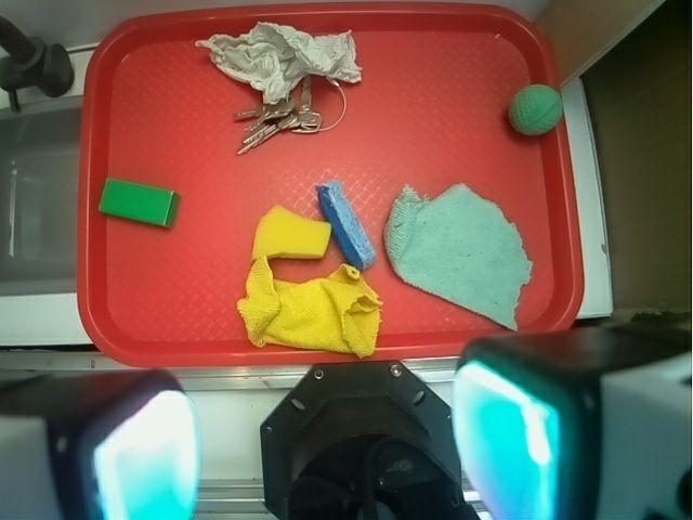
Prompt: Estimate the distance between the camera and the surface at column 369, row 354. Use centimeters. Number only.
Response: 26.6

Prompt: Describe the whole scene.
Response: A red tray holds a bunch of keys, a crumpled whitish cloth, a green block, a green ball, a yellow sponge-like piece, a blue sponge-like block, and yellow and pale green cloths. Part of a sink and faucet can be seen at the left, and dark gripper parts with glowing bluish areas are at the bottom.

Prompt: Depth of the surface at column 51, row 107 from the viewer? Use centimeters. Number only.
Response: 31.4

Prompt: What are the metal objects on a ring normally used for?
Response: They are keys, normally used for opening locks.

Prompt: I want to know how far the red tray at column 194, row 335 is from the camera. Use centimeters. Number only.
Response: 29.2

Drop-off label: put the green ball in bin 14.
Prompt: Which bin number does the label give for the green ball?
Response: Bin 14.

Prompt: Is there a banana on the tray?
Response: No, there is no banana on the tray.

